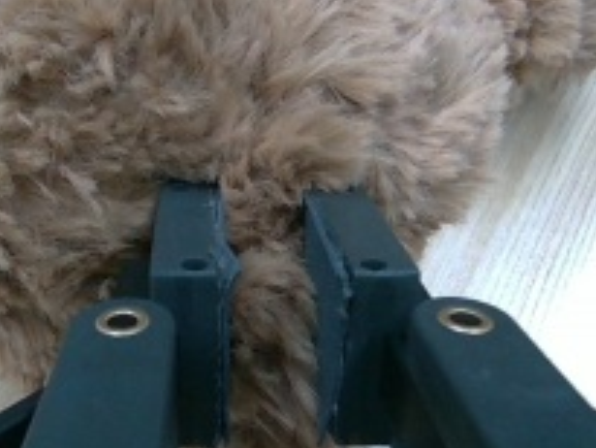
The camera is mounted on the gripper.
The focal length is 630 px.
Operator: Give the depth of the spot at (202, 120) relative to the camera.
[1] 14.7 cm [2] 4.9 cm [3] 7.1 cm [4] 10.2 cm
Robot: [4] 10.2 cm
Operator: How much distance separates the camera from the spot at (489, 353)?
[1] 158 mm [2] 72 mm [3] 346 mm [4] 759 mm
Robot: [2] 72 mm
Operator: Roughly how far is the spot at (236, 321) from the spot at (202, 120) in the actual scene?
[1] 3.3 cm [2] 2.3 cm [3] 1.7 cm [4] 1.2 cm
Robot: [1] 3.3 cm
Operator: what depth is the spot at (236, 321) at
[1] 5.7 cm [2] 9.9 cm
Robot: [2] 9.9 cm
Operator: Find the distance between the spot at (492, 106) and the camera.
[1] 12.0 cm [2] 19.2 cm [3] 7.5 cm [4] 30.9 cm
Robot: [1] 12.0 cm
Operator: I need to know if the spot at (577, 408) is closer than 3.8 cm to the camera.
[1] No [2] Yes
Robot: [1] No
